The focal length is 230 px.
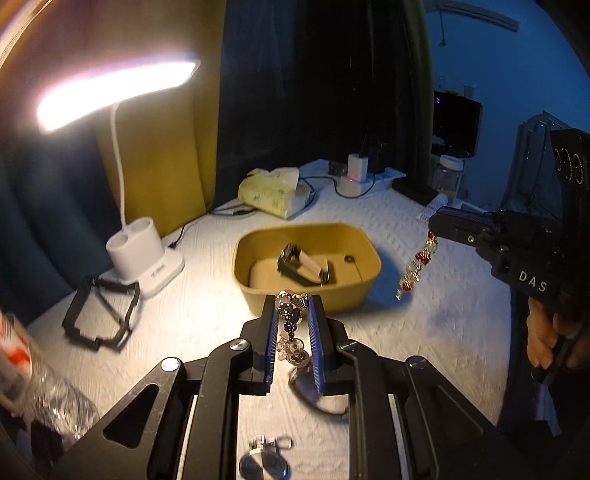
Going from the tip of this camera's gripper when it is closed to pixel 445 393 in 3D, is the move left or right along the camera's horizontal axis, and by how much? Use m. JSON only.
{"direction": "right", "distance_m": 0.049}

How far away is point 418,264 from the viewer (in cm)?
17.4

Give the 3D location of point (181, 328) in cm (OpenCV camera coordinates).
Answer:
(-13.1, 10.3, 23.4)

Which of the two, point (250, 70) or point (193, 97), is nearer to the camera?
point (193, 97)

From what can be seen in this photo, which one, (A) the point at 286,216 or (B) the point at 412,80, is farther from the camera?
(B) the point at 412,80

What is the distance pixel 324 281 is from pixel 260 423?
0.583ft

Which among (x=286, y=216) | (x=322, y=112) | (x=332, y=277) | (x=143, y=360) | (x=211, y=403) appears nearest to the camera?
(x=211, y=403)

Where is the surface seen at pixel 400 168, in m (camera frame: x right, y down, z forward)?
(0.513, -0.343, 0.948)

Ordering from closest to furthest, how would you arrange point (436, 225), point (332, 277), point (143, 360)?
point (436, 225) < point (143, 360) < point (332, 277)

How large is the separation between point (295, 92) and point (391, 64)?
0.51m

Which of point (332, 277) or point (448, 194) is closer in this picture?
point (332, 277)

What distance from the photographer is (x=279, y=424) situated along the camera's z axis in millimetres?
151

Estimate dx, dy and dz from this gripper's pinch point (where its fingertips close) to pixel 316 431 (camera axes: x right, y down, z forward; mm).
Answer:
(22, 129, 14)

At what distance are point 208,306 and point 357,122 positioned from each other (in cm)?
102.7

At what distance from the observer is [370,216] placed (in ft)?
1.40

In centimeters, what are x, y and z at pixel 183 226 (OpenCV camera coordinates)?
(-21.7, -3.1, 42.0)

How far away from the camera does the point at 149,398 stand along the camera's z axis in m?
0.05

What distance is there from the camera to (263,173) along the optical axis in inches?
16.90

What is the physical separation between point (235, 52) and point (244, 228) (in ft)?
2.85

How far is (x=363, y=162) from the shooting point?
1.540 feet

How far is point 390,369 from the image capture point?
0.07m

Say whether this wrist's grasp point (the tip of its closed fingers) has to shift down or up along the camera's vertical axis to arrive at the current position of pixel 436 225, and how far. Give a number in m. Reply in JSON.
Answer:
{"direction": "up", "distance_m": 0.047}

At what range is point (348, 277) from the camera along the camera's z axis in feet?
0.95

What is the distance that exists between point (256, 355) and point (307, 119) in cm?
109.8

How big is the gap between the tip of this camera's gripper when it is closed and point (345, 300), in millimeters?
122

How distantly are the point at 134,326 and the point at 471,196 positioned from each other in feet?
7.53

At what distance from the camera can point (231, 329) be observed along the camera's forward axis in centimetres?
23.7
